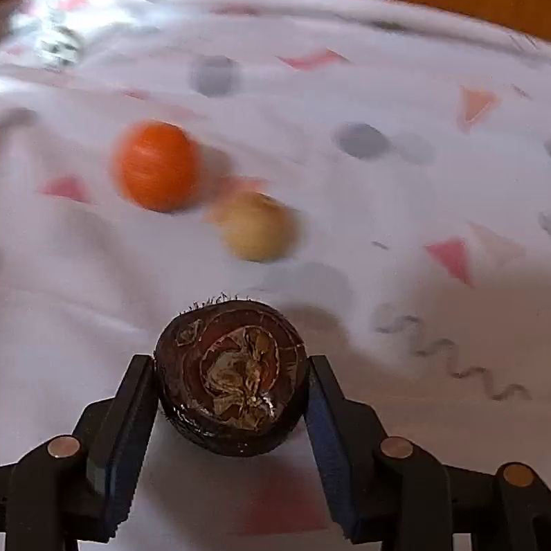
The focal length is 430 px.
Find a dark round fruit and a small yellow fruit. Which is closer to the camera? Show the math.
Dark round fruit: at (228, 363), depth ≈ 10.6 cm
Small yellow fruit: at (258, 226), depth ≈ 16.2 cm
Depths: 10.6 < 16.2
Closer: dark round fruit
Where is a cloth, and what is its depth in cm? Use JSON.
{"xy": [535, 260], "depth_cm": 16.2}
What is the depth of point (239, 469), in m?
0.117
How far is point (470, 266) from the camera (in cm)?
16.3
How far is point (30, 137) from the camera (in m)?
0.235
